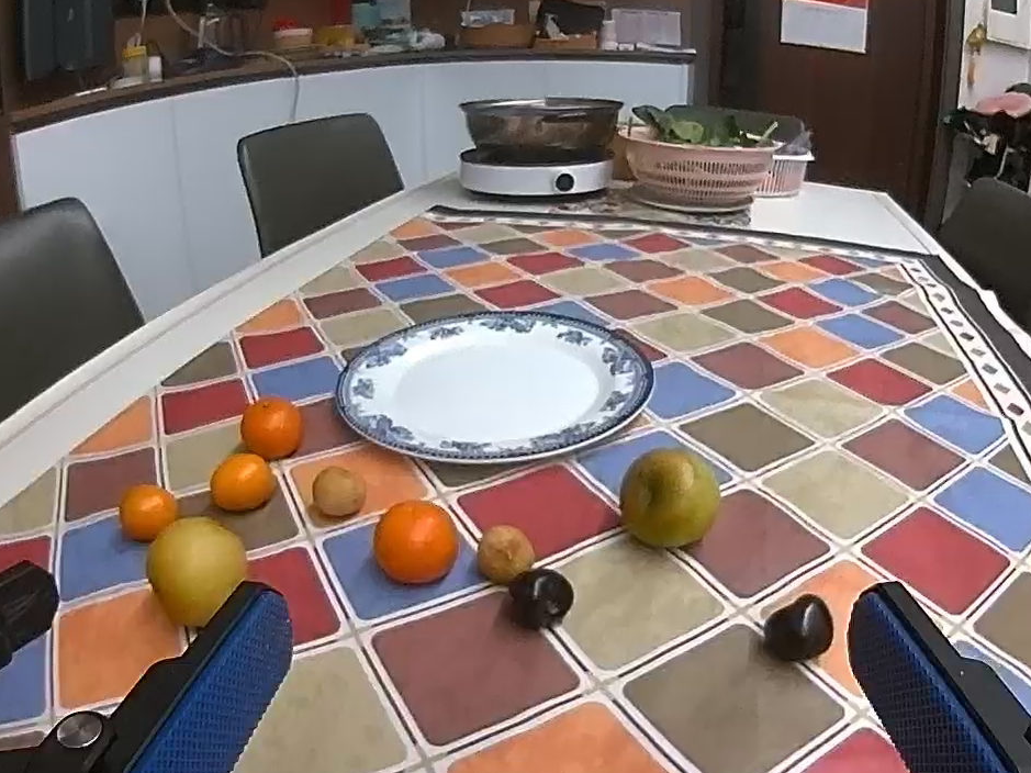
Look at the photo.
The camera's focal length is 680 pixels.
**If this photo were printed across a two-page spread, which page would the yellow pear at (197, 569) be on, right or left?
1: left 2: right**
1

**To approach the green pear at (669, 497) from the side facing the yellow pear at (197, 569), do I come in from the left or right, in the camera view?
1: right 2: left**
2

